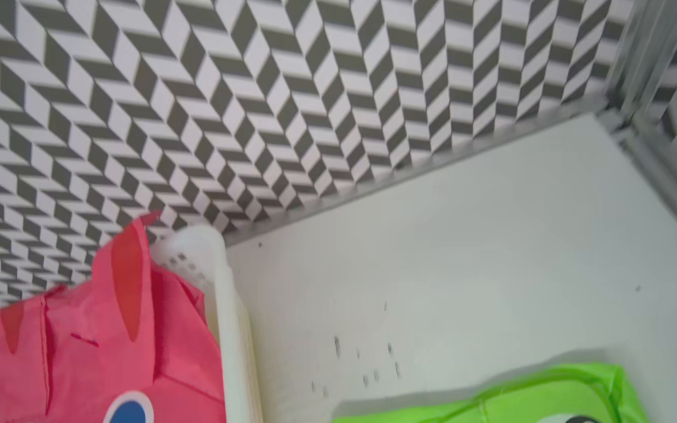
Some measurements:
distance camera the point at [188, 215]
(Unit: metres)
0.409
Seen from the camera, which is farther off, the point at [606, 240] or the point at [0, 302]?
point at [0, 302]
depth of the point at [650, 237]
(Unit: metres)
0.332
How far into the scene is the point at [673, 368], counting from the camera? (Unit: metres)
0.272
